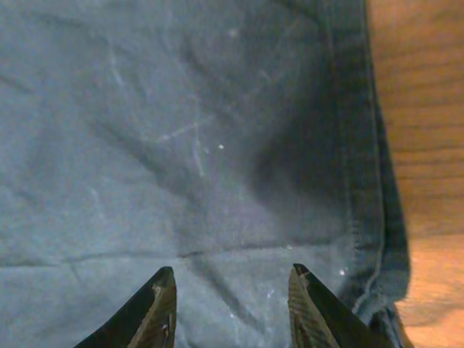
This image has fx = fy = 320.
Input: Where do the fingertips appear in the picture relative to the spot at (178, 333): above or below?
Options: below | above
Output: above
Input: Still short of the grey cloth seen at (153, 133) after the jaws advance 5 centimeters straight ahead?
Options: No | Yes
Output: Yes
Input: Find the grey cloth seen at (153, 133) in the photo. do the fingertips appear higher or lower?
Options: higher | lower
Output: lower
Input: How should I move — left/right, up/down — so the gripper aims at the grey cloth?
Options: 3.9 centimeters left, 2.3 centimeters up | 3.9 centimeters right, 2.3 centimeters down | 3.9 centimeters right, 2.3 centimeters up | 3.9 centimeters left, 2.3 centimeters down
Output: 3.9 centimeters left, 2.3 centimeters up
